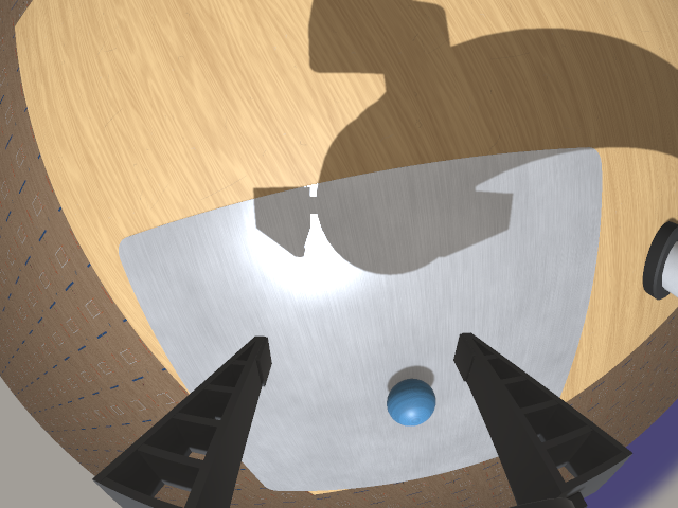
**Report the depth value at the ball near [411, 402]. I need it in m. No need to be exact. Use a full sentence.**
From where the picture was taken, the ball near [411, 402] is about 0.19 m away.

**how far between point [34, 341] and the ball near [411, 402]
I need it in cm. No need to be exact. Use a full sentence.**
In the real scene, point [34, 341] and the ball near [411, 402] are separated by 249 cm, point to point.

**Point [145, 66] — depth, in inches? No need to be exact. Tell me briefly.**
Measured from the camera, point [145, 66] is 5 in away.

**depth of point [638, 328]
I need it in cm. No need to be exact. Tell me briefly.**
The camera is separated from point [638, 328] by 22 cm.

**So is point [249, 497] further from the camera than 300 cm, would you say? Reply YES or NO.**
NO.

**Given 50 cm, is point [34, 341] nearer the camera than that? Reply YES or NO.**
NO.

